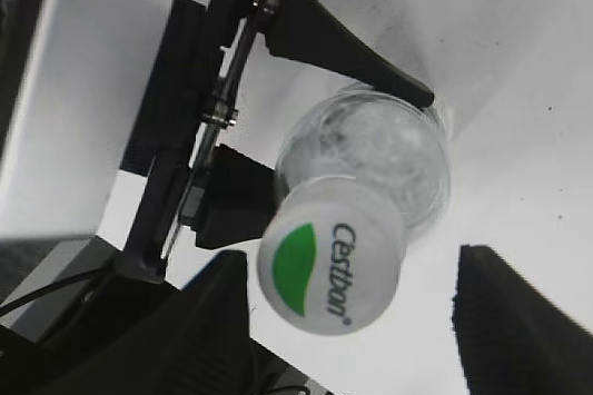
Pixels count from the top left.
the bottle at (x=357, y=188) camera depth (inches): 5.0
width (the white cap at (x=332, y=247)) (inches): 1.2
the white cap at (x=332, y=247) z-depth (inches): 4.5
